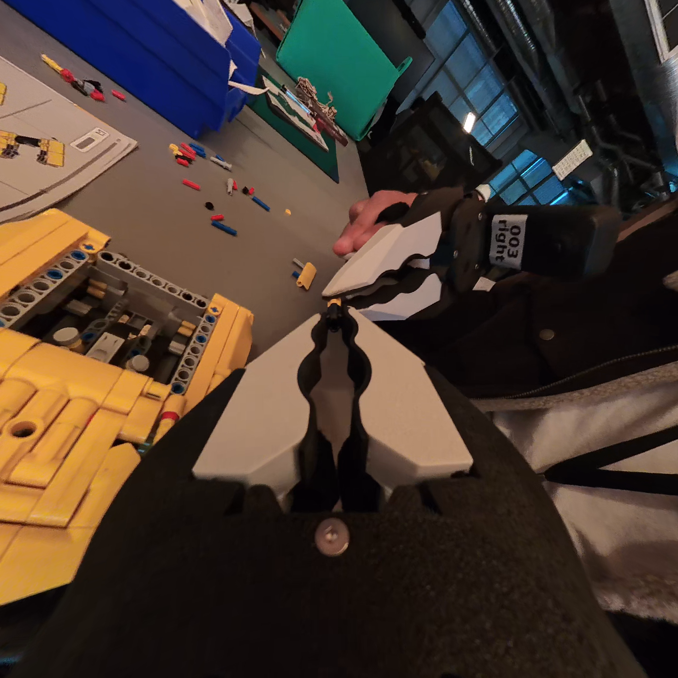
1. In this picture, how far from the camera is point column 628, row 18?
Roughly 246.1 centimetres from the viewpoint.
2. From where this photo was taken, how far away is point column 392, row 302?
18.1 centimetres, roughly.
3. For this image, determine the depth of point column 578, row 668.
3.7 centimetres, roughly.
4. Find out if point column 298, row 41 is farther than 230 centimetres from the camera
no
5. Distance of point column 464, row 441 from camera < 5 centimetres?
no
